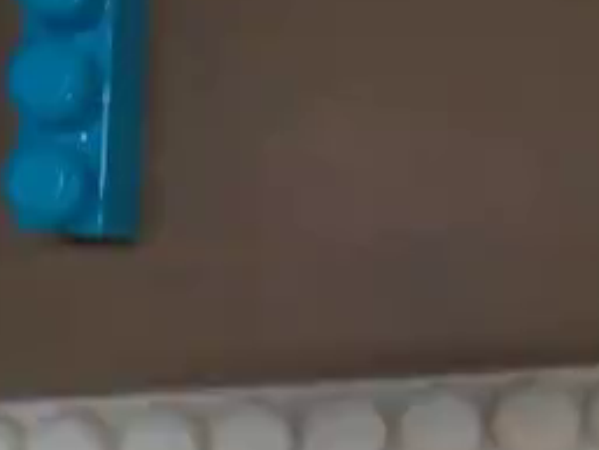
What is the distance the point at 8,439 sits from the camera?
305 mm

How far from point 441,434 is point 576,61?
143 mm

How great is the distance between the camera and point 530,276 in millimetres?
324

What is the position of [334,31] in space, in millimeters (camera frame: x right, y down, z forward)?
(13, -69, 338)

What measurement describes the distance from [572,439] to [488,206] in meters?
0.09

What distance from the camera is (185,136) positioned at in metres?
0.34

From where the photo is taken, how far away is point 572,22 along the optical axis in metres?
0.33

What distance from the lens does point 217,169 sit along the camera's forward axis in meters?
0.34

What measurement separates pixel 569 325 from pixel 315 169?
10.8 centimetres

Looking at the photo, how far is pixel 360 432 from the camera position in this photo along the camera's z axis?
291 millimetres

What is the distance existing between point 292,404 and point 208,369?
0.04m

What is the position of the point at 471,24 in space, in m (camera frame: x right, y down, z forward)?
(0.062, -0.071, 0.333)

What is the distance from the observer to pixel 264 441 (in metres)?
0.29

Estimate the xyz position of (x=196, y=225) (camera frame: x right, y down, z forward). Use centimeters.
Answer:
(-3.8, 0.1, 33.8)

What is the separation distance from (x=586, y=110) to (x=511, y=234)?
0.168ft

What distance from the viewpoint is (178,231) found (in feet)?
1.11

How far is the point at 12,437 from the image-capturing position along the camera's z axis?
0.31 meters

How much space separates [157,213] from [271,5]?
0.283 feet

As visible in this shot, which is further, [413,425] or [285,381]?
[285,381]

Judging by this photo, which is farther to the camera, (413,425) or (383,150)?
(383,150)
